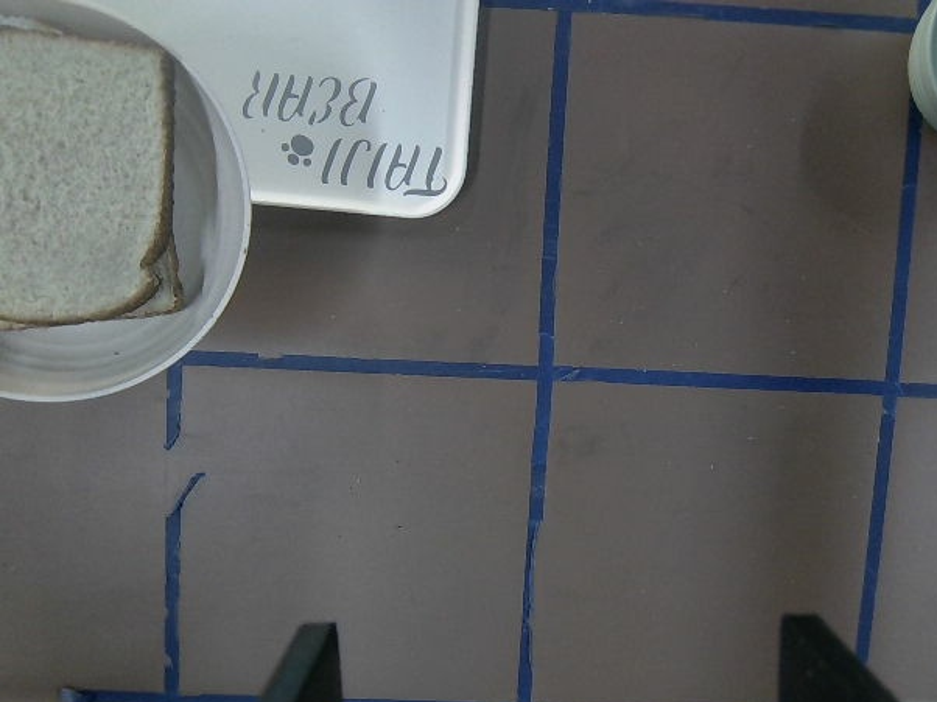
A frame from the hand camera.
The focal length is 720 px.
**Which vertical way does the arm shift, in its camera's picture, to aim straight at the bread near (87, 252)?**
Up, in the camera frame.

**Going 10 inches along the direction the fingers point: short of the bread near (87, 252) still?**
No

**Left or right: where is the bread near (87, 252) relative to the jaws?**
The answer is left.

